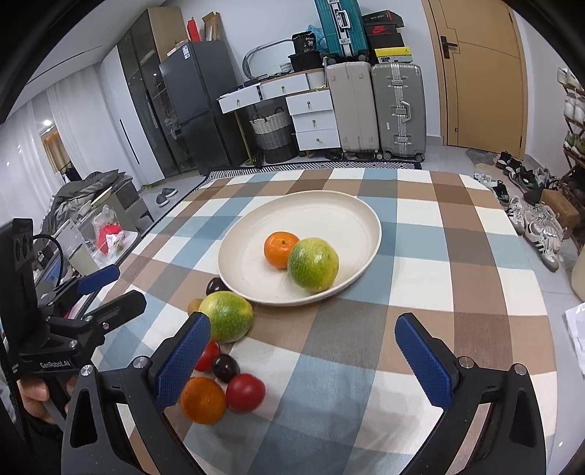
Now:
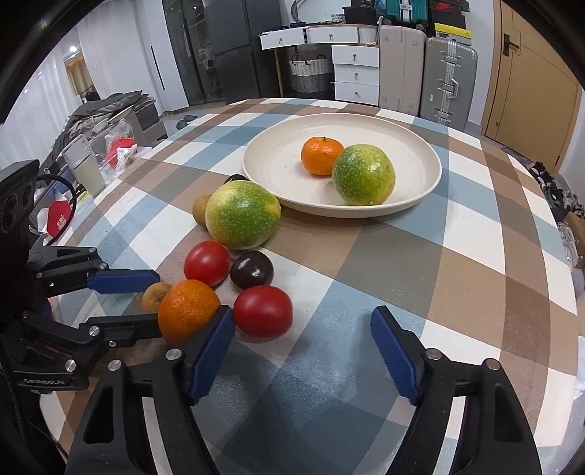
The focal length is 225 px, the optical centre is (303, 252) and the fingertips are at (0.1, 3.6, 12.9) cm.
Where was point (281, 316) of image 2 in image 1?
[256, 394]
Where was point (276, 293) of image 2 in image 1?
[250, 379]
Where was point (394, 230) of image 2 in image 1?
[346, 302]
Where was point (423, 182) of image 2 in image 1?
[369, 247]
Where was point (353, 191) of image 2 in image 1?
[304, 282]
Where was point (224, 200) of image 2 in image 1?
[209, 312]
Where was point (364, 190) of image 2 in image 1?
[312, 280]
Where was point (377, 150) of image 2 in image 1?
[319, 243]
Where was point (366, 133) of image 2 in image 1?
[319, 208]
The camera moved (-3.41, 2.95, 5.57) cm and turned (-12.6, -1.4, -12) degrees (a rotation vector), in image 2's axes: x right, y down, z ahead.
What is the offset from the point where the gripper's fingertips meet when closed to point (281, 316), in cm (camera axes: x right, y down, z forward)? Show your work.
Match in image 1: (256, 394)
Lens distortion: too large to triangulate
Depth by eye ≈ 11.8 cm
Right of the camera ≈ -1.2 cm
Down from the camera ≈ 3.5 cm
Offset = (right, down, depth) - fingertips = (-1.2, 3.5, 11.8) - (0.1, 3.6, 12.9) = (-1.3, -0.1, -1.1) cm
Would closing now pinch that exact spot? yes
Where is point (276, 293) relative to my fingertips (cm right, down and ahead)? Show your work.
Match in image 1: (250, 379)
Lens distortion: too large to triangulate
Depth by eye ≈ 12.3 cm
Right of the camera = (x - centre x) * depth / focal length = (276 - 303) * 12.3 / 225 = -1.5 cm
Down from the camera = (y - centre y) * depth / focal length = (293 - 252) * 12.3 / 225 = 2.2 cm
Offset = (right, down, depth) - fingertips = (-1.5, 2.2, 12.3) - (0.1, 3.6, 12.9) = (-1.6, -1.4, -0.6) cm
Would closing now pinch that exact spot? maybe
